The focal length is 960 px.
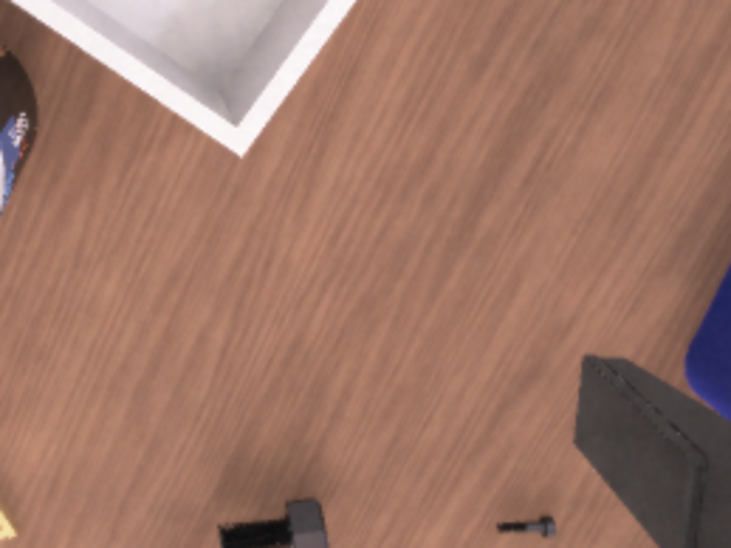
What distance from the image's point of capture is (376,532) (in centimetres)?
47.4

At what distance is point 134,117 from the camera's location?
1.246 feet

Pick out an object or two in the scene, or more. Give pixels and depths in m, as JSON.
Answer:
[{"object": "bolt", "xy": [286, 529], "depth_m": 0.443}]

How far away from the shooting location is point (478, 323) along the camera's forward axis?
44.7cm

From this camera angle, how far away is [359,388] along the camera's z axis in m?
0.445

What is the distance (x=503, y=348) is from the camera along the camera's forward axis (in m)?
0.454

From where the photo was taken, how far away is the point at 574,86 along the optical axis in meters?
0.418

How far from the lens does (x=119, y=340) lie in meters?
0.412

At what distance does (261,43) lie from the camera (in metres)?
0.362
